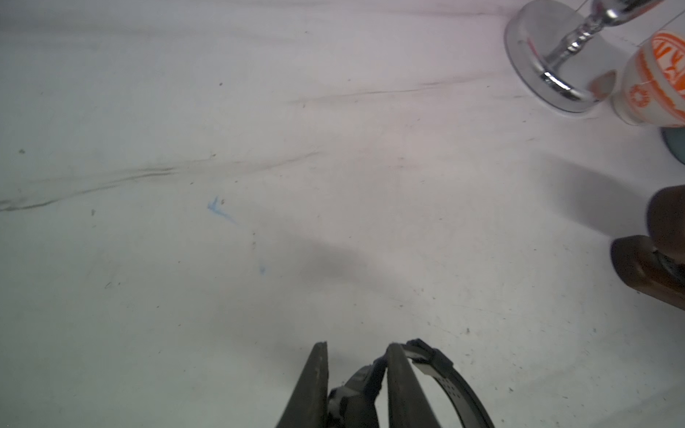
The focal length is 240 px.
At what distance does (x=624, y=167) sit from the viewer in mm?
272

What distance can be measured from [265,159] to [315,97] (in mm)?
68

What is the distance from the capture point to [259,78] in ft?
0.660

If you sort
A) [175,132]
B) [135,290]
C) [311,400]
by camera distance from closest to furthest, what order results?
[311,400] → [135,290] → [175,132]

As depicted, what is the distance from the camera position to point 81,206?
0.152m

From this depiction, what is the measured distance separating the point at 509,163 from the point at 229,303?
0.873 ft

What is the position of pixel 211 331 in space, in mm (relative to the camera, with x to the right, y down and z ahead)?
(-77, 65, 148)

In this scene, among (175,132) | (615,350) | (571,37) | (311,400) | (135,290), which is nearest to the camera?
(311,400)

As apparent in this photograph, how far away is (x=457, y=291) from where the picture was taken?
0.188 metres

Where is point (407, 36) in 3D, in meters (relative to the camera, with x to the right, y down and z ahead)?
(0.067, -0.171, 0.251)

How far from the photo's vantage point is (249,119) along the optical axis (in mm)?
190

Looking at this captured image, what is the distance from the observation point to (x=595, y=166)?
26.1cm

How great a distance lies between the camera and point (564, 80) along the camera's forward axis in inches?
10.17

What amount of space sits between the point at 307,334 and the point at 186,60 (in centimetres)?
20.7

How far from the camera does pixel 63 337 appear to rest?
13.3cm

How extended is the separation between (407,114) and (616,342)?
0.268 metres

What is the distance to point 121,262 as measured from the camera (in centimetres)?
14.8

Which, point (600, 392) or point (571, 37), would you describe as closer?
point (600, 392)

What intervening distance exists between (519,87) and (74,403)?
0.422 metres

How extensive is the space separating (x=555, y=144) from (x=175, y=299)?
36.7 centimetres

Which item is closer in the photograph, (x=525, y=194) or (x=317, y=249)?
(x=317, y=249)

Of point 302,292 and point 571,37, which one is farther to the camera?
point 571,37

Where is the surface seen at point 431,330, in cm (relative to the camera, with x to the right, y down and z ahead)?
(6.5, 7.9, 17.5)
